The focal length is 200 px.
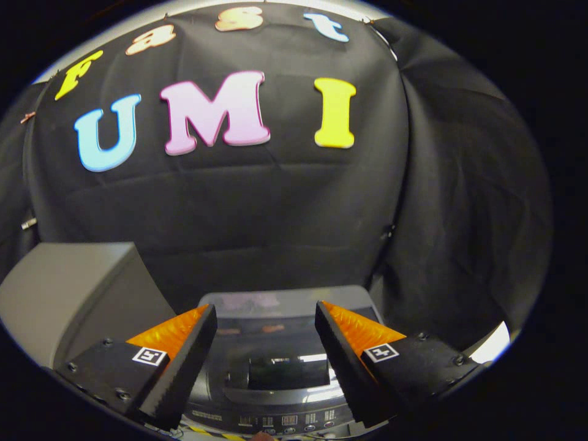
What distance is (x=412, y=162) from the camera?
2.218 ft

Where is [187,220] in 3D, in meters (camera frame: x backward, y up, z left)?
(-0.650, 0.003, 0.390)

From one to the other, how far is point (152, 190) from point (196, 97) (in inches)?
16.02

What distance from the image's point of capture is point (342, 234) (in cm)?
82.2

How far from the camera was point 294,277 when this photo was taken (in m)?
0.878

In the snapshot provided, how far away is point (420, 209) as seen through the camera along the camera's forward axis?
686mm

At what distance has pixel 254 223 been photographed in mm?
718

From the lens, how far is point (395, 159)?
0.705 meters

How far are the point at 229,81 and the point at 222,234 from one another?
2.105ft

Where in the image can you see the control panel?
(286, 421)

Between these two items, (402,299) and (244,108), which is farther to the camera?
(402,299)

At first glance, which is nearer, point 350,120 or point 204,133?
point 204,133

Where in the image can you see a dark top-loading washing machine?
(267, 343)

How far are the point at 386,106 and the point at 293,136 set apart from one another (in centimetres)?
43.4

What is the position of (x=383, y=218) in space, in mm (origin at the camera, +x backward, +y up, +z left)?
(-828, 13, -408)

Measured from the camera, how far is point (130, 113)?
1.297ft

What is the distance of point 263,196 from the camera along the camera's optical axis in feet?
2.231

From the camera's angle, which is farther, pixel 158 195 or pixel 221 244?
pixel 221 244

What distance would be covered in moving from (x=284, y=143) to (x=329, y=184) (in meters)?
0.231
